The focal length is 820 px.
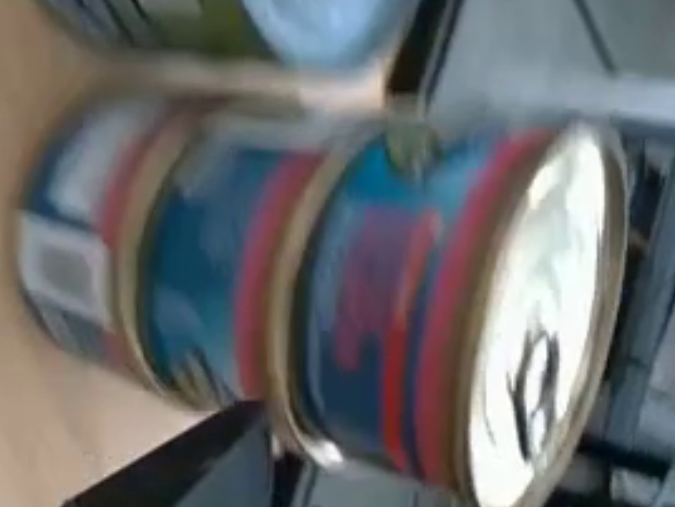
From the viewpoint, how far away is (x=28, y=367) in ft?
0.705

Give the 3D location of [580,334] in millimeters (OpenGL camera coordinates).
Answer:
(57, -19, -187)

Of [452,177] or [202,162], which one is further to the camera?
[202,162]

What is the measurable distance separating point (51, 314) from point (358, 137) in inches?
3.54

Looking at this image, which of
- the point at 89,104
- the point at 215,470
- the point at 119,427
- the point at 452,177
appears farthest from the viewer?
the point at 119,427

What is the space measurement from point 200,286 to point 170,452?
86 millimetres

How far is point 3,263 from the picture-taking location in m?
0.204

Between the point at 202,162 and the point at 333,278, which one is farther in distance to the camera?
the point at 202,162

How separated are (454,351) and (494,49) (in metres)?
2.443

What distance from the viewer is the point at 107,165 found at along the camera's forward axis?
0.187 m

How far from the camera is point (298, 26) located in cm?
17.1

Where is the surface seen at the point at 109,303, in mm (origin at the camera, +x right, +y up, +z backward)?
(-50, -11, -185)

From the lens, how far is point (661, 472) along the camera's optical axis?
2.849 meters

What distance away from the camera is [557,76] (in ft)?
9.819

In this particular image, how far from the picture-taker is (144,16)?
180 mm

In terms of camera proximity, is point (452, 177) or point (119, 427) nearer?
point (452, 177)

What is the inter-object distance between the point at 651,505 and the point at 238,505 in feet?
10.325

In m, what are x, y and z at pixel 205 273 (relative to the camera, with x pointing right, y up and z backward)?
(-0.027, -0.004, -0.171)

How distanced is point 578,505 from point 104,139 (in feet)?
10.231

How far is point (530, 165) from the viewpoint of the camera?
15.1 centimetres

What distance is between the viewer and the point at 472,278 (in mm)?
143

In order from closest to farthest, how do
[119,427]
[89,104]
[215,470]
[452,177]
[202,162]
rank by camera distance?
[215,470] < [452,177] < [202,162] < [89,104] < [119,427]
